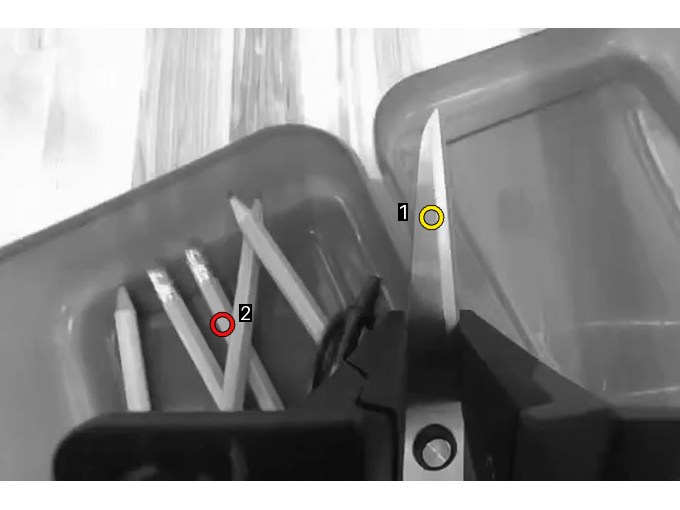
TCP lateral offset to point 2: Left by 7.1cm
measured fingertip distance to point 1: 3.2cm
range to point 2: 15.0cm
